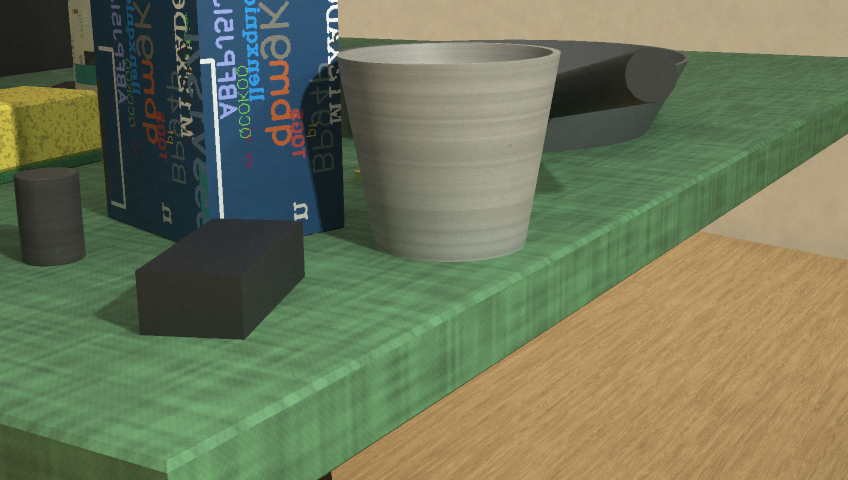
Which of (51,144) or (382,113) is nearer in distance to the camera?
(382,113)

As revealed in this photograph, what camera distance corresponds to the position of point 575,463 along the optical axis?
7.913ft

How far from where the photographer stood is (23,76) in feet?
3.525

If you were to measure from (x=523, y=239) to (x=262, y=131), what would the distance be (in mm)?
111

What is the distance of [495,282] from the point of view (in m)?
0.419

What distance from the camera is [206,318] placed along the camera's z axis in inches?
14.32

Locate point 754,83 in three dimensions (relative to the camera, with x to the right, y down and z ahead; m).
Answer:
(0.267, -0.127, 0.951)

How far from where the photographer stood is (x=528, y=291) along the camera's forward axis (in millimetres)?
436

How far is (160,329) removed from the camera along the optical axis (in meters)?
0.367

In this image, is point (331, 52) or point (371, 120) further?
point (331, 52)

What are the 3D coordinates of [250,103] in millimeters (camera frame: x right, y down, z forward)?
(-68, -53, 458)

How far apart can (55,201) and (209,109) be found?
0.067m

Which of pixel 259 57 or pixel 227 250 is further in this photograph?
pixel 259 57

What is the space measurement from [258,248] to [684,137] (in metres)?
0.389

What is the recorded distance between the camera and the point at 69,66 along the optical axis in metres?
1.144

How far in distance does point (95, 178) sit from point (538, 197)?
233 mm

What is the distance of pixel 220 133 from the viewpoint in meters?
0.451
